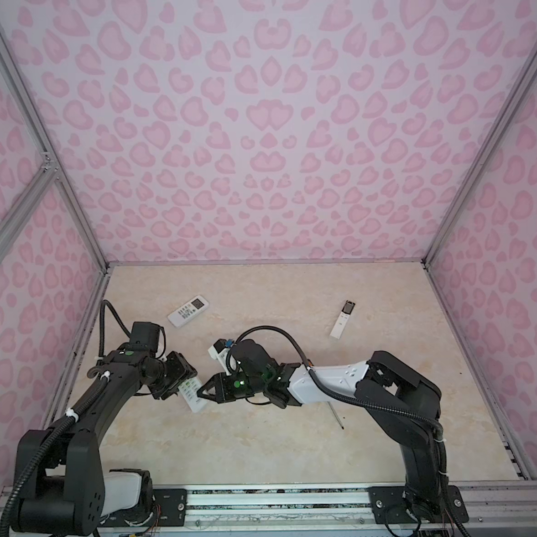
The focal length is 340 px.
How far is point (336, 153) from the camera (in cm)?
96.7
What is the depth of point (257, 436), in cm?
85.0
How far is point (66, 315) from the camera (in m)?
1.045
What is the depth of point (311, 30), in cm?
76.2
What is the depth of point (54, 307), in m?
0.990
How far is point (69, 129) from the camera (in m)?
0.893
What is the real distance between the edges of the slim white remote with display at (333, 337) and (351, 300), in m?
0.145
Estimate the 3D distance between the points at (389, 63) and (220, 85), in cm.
40.5
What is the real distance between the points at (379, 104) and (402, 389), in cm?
72.0
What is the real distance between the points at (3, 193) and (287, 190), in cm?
74.0
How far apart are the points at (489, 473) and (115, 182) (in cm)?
123.5
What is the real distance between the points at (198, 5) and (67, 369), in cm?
98.5
